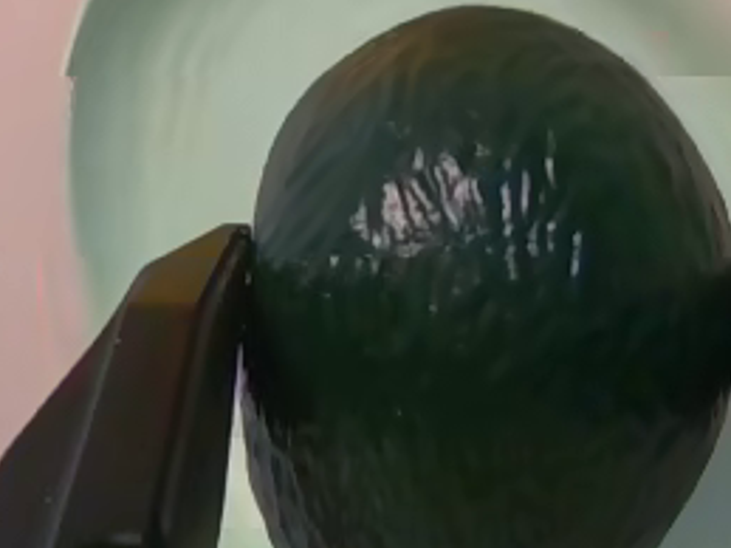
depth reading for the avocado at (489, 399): 4.2 inches
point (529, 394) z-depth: 4.2 inches
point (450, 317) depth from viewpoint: 4.2 inches
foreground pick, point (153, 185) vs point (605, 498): Point (605, 498)
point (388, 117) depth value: 4.5 inches
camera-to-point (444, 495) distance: 4.3 inches
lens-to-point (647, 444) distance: 4.4 inches
